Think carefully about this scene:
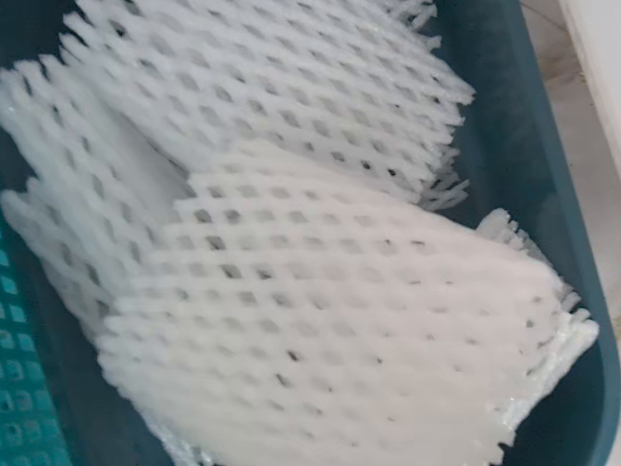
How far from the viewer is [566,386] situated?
0.493 feet

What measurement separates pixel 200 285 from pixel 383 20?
0.103 metres

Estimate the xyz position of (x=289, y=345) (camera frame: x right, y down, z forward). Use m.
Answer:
(-0.004, 0.025, 0.126)

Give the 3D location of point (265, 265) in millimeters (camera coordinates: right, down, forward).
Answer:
(-10, 8, 134)

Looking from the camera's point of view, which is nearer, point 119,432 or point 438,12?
point 119,432

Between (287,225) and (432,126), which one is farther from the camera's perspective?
(432,126)

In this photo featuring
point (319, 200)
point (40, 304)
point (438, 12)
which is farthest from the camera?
point (438, 12)

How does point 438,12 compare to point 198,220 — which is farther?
point 438,12

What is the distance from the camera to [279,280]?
0.430 feet

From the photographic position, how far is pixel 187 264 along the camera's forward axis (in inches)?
5.58

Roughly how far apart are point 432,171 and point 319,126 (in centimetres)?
3.7

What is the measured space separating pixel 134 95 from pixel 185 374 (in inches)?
2.90

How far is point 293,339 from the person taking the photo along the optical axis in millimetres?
126

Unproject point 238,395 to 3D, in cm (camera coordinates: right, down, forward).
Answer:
(-1.6, 3.6, 12.8)

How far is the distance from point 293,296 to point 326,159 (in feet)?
0.171

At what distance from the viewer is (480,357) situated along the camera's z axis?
0.359ft

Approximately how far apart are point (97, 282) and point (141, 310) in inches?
1.20

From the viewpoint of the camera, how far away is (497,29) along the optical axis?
165 millimetres

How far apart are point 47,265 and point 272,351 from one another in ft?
0.261

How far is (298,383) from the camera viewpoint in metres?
0.123

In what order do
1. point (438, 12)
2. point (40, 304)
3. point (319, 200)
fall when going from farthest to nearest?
point (438, 12) → point (40, 304) → point (319, 200)

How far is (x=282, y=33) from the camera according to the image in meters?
0.174

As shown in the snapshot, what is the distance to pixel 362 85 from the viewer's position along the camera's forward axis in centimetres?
17.4
